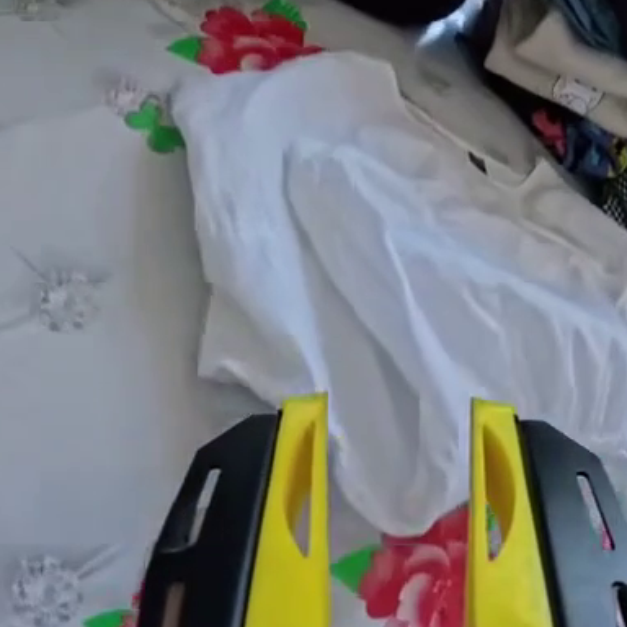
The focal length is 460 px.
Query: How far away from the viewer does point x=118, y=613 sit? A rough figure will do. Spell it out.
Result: twenty centimetres
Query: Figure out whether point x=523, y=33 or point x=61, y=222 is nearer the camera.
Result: point x=61, y=222
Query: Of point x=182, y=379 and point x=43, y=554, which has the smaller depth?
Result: point x=43, y=554
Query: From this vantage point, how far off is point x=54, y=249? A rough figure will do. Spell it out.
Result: twenty-six centimetres
